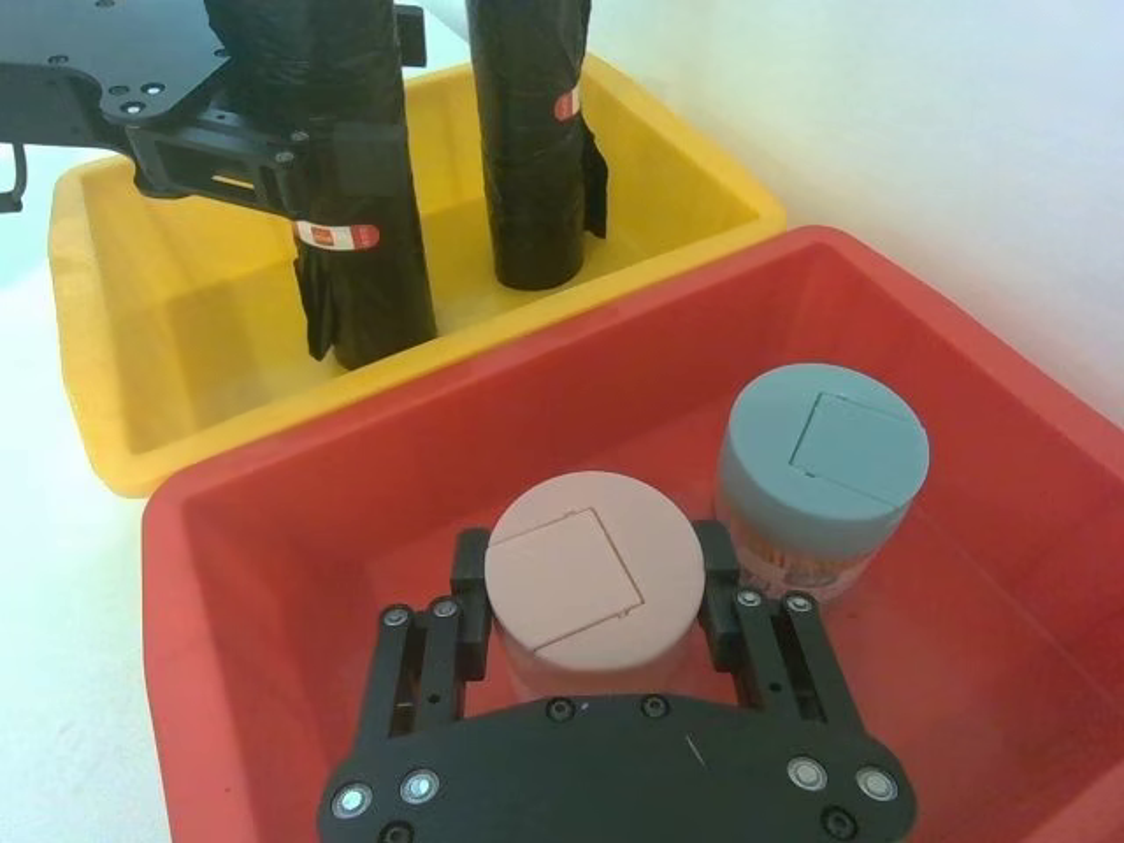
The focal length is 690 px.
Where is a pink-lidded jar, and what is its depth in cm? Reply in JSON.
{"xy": [585, 578], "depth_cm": 15.4}
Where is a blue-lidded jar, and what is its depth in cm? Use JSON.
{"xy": [822, 448], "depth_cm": 16.6}
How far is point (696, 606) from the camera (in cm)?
15.0
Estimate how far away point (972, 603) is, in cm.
22.0
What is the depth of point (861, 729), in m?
0.120
